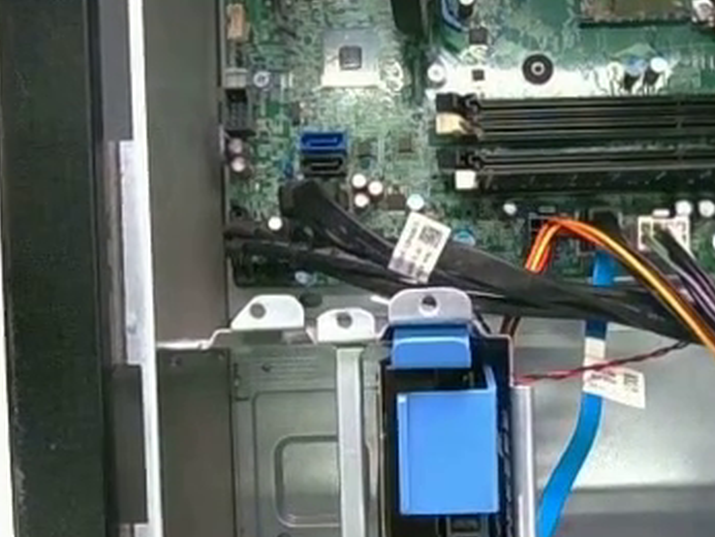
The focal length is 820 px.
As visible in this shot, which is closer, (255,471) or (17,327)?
(17,327)

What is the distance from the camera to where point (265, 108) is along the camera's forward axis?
32.5 centimetres

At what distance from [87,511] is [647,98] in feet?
0.805

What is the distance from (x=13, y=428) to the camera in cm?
16.3

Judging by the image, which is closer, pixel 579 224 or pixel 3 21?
pixel 3 21

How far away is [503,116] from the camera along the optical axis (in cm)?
31.0

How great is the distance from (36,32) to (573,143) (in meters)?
0.198

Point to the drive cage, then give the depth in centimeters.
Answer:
(302, 463), 32.7 centimeters

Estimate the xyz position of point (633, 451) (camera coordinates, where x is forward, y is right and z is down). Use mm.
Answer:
(319, 112, 74)

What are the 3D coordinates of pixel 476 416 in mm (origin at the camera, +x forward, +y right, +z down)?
(171, 25, 31)

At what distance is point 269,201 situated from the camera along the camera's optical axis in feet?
1.052

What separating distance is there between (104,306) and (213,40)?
6.96 inches

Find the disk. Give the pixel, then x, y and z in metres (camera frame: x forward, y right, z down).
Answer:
[445,440], at (0.171, 0.019, 0.037)

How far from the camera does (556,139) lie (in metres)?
0.305

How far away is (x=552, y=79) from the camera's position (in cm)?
31.7

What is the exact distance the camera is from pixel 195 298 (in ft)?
0.881

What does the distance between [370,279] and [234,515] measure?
12.2cm

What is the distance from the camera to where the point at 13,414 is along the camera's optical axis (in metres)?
0.163

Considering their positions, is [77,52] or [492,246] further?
[492,246]
